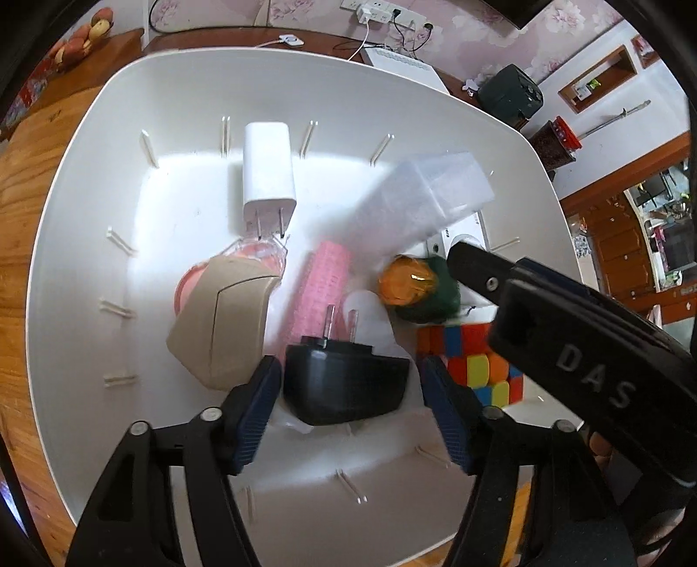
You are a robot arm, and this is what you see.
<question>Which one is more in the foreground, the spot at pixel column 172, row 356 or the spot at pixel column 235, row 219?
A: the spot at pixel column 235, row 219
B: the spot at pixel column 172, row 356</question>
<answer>B</answer>
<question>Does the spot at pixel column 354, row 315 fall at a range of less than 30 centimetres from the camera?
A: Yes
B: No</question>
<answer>A</answer>
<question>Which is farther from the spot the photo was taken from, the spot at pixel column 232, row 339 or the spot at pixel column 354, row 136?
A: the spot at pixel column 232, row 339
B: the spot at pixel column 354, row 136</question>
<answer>B</answer>
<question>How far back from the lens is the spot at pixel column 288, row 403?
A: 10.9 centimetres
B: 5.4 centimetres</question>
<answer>A</answer>
